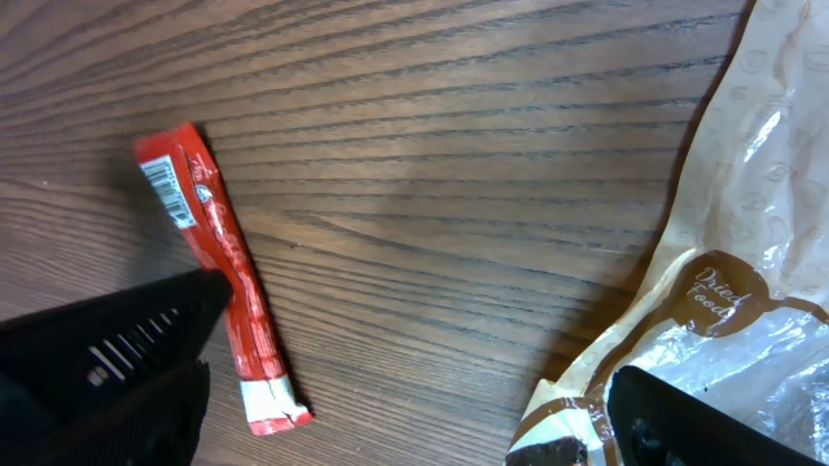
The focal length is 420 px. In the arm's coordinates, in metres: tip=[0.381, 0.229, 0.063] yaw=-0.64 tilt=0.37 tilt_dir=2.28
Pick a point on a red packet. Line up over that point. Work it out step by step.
Red packet: at (174, 157)
Going straight down, the gripper lands at: (478, 266)
Offset right in the picture ~ -0.136 m
Offset up in the picture ~ 0.032 m
Picture right, in the arm's axes = (cos(yaw), sin(yaw)) = (cos(-0.64), sin(-0.64)) = (0.802, -0.597)
Picture up, in the arm's axes = (-sin(yaw), cos(yaw)) = (0.597, 0.802)
Move = offset right * picture right + offset up * picture up = -0.136 * (0.802, -0.597) + 0.032 * (0.597, 0.802) = (-0.090, 0.107) m
Goal = tip + move = (0.381, 0.229) + (-0.090, 0.107) = (0.291, 0.336) m
Length of the move = sqrt((-0.090)**2 + 0.107**2) = 0.140 m
Already lined up (within 0.02 m)? 0.140 >= 0.02, so no
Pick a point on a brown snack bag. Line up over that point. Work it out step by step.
Brown snack bag: at (720, 329)
Going straight down, the gripper lands at: (478, 266)
Offset right in the picture ~ 0.070 m
Offset up in the picture ~ 0.005 m, ignoring height (the point only appears below the landing spot because of the viewpoint)
Picture right, in the arm's axes = (cos(yaw), sin(yaw)) = (cos(-0.64), sin(-0.64)) = (0.802, -0.597)
Picture up, in the arm's axes = (-sin(yaw), cos(yaw)) = (0.597, 0.802)
Move = offset right * picture right + offset up * picture up = 0.070 * (0.802, -0.597) + 0.005 * (0.597, 0.802) = (0.059, -0.038) m
Goal = tip + move = (0.381, 0.229) + (0.059, -0.038) = (0.440, 0.191) m
Length of the move = sqrt(0.059**2 + (-0.038)**2) = 0.070 m
Already lined up (within 0.02 m)? 0.070 >= 0.02, so no
